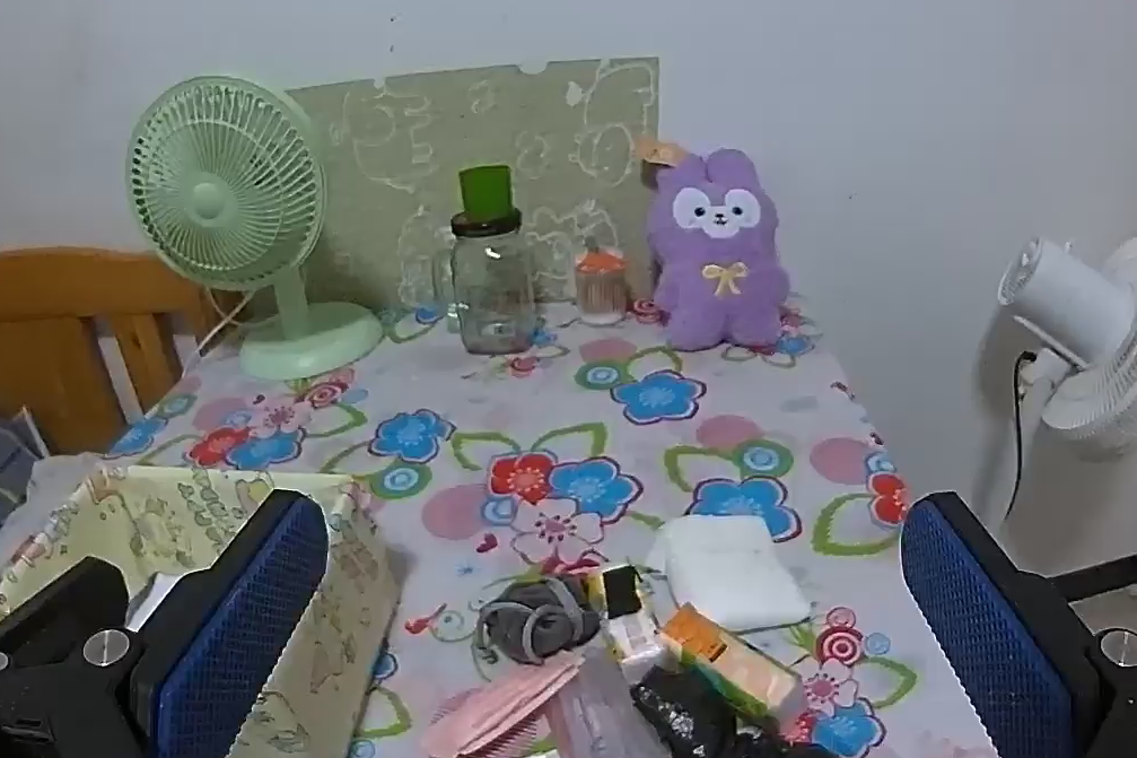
Query: Seen from the wrist camera, is moving the grey bundled sock toward the folded white cloth near 732,572 a move to the right or to the left?
Result: right
Query: In terms of the image's left and right, which way does the grey bundled sock go to reach the purple plush rabbit?
Result: right
Query: Moving the orange tissue pack toward the white floor fan: is that a move to the left or to the right in this view?
Result: right
Query: Based on the image, is the purple plush rabbit more than 32 cm across?
Result: nope
Query: When the grey bundled sock is moved to the white floor fan, is the motion up or down in the image?
Result: up
Query: Does the black plastic bag near 732,746 appear to the left or to the right of the white floor fan in the frame?
Result: left
Query: In comparison to the grey bundled sock, how is the purple plush rabbit placed relative to the camera: closer or farther?
Result: farther
Query: Camera-relative depth: does the grey bundled sock move closer or farther to get to the white floor fan?
Result: farther
